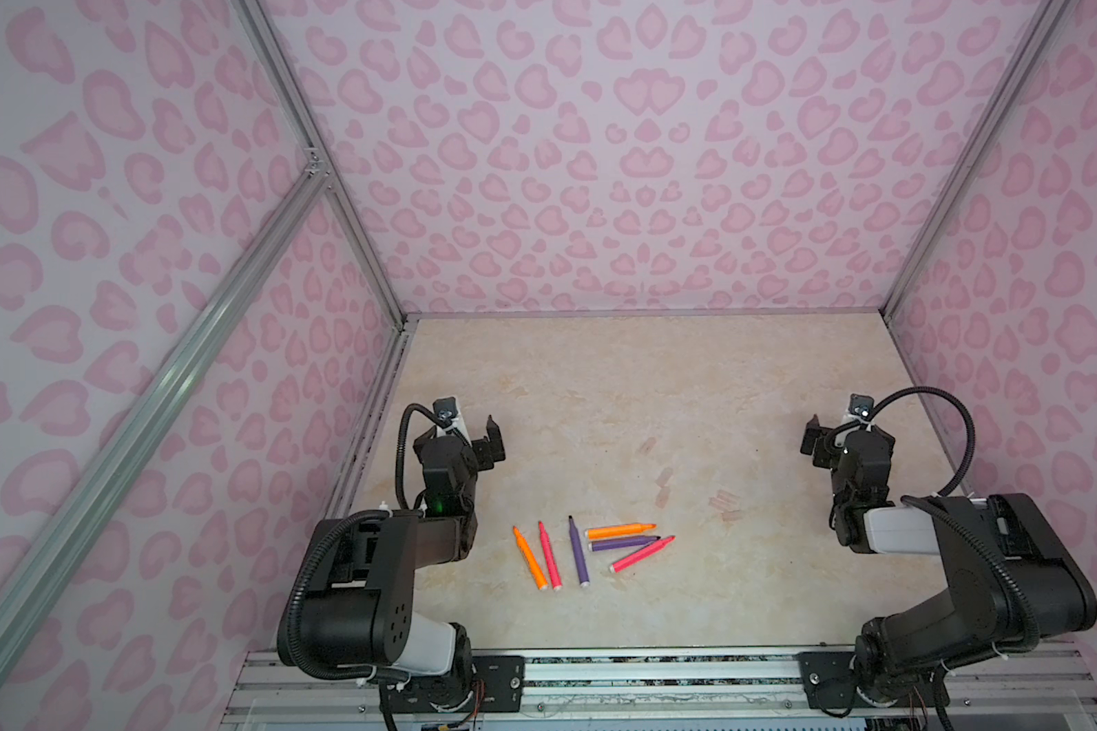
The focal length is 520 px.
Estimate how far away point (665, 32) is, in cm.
82.3
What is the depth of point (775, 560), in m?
0.87
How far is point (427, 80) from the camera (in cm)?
86.5
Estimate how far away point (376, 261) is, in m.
1.13
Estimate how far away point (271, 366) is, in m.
0.85
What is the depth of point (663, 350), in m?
1.16
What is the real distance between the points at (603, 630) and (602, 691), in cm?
7.9
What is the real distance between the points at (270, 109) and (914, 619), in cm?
117.2
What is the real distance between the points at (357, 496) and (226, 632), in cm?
27.6
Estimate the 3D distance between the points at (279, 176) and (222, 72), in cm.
16.4
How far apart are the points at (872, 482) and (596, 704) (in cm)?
50.2
